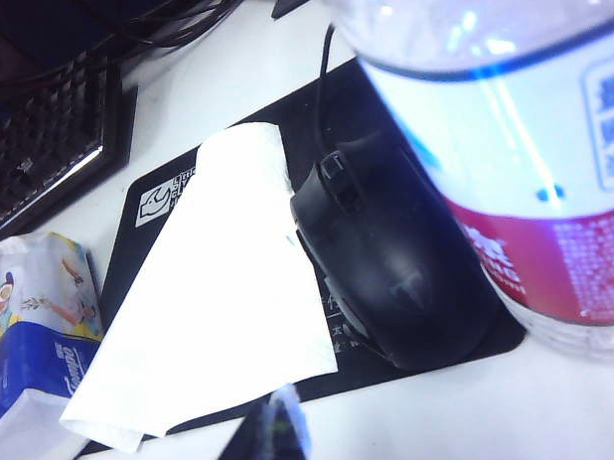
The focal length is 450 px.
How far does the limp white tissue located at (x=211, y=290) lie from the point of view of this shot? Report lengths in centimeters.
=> 24.7 cm
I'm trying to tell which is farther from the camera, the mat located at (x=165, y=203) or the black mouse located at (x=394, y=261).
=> the mat
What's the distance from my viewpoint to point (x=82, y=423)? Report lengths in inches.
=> 8.6 in
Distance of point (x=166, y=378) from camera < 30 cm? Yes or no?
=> yes
